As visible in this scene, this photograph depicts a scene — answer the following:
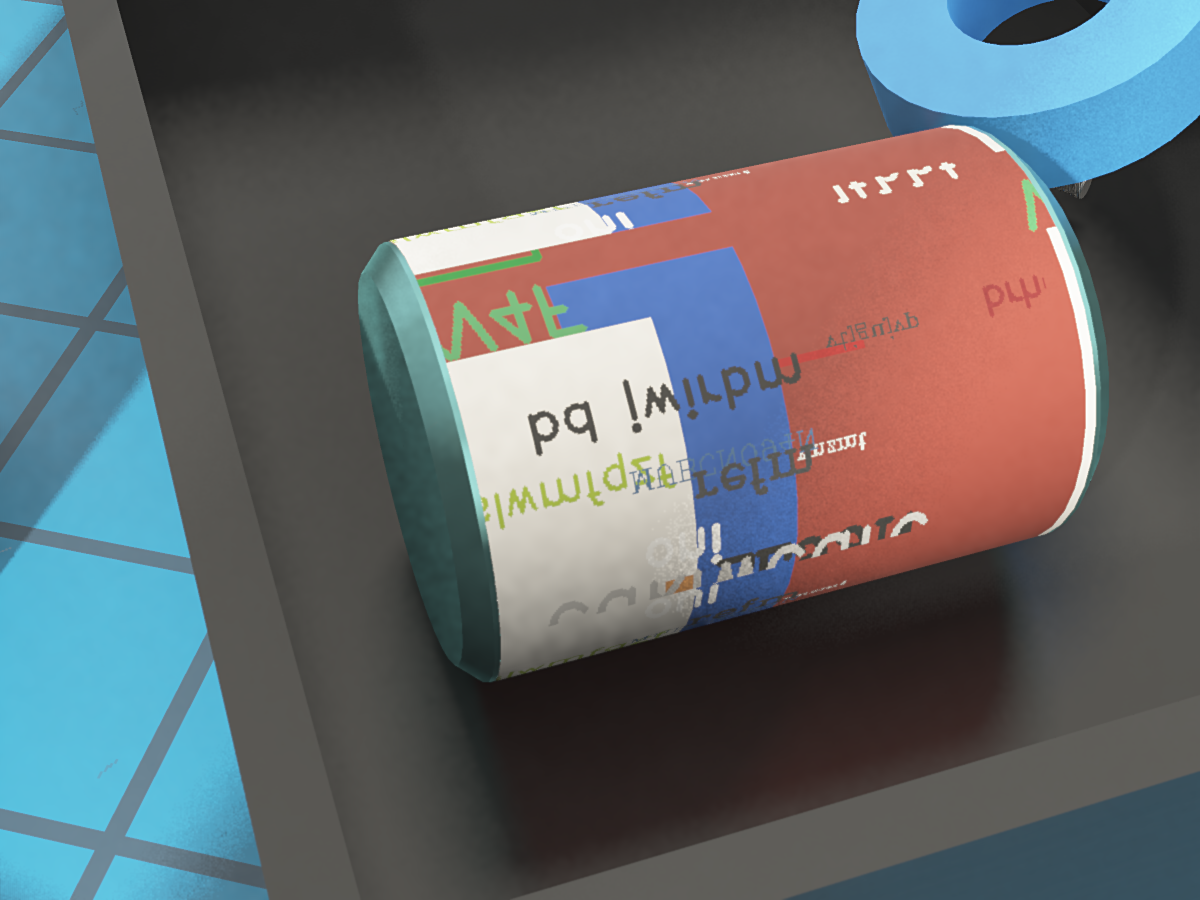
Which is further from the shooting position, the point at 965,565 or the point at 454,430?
the point at 965,565

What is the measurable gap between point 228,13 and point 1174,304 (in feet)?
0.811

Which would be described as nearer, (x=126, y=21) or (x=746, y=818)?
(x=746, y=818)

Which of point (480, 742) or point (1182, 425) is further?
point (1182, 425)

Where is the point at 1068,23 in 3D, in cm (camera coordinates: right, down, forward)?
(12.0, -11.0, 45.3)

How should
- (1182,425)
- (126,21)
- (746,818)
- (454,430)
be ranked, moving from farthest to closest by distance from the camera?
(126,21)
(1182,425)
(746,818)
(454,430)

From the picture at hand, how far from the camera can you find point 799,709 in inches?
11.85

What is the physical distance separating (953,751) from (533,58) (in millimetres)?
222

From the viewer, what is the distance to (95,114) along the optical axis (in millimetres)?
300

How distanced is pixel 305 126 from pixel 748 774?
0.207m

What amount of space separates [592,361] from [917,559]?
7.1cm

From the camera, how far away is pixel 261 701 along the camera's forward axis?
0.214 metres

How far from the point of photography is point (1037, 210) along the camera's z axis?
281 mm

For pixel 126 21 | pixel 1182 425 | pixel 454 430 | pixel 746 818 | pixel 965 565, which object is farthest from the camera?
pixel 126 21

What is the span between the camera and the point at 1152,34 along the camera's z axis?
30.2 centimetres

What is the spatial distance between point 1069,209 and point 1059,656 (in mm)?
130

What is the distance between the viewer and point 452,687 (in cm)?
30.4

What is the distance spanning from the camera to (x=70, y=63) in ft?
1.462

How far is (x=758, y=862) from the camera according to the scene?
198mm

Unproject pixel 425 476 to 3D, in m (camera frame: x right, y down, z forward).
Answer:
(-0.027, 0.004, 0.270)

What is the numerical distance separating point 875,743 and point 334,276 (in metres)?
0.160

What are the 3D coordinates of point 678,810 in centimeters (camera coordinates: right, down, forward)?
(1.3, 5.9, 28.7)

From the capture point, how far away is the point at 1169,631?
31.3cm
